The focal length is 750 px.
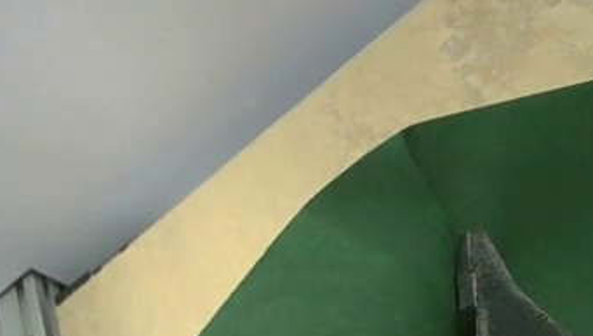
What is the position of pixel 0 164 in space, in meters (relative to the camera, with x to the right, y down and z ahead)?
(-0.214, -0.003, 0.619)

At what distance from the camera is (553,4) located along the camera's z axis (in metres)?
0.516

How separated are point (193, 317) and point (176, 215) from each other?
9.8cm

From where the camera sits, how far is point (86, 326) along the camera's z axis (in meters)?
0.633

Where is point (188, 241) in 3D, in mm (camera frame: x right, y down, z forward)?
(-79, 56, 614)

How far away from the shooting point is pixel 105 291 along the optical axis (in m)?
0.639

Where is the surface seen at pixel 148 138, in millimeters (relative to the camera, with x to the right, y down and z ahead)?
(-114, -24, 646)

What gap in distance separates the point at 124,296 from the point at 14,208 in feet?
0.369

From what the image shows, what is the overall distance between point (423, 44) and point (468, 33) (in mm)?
37

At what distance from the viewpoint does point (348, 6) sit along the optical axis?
0.625m

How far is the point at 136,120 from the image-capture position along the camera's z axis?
633 millimetres

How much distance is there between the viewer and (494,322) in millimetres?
92

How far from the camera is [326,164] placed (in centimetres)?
56.9

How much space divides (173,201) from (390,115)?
0.703 feet

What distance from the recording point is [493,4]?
550mm

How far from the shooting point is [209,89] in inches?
25.00
